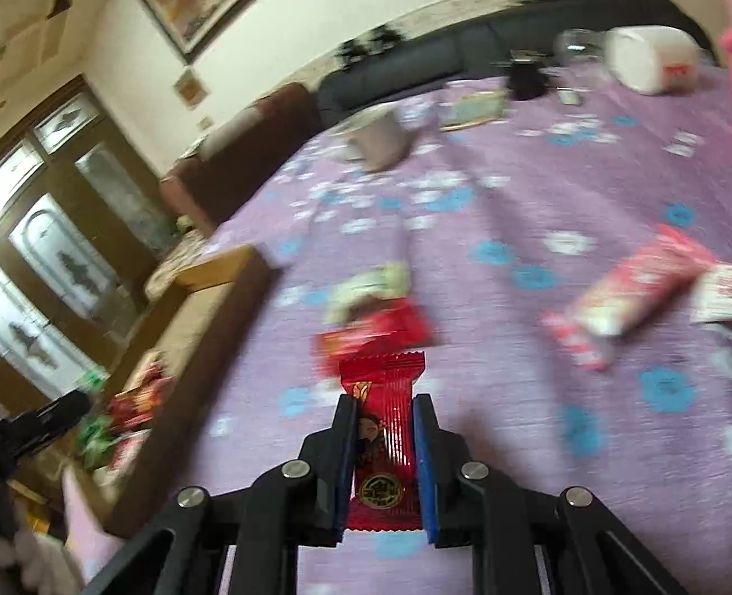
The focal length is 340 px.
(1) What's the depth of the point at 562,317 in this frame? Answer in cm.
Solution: 14.8
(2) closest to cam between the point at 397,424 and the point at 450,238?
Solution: point at 397,424
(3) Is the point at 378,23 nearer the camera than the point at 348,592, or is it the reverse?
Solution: point at 348,592
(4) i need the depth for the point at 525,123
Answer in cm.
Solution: 31.1
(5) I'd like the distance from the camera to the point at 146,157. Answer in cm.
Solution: 271.1
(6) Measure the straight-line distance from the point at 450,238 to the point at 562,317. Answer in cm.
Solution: 10.4
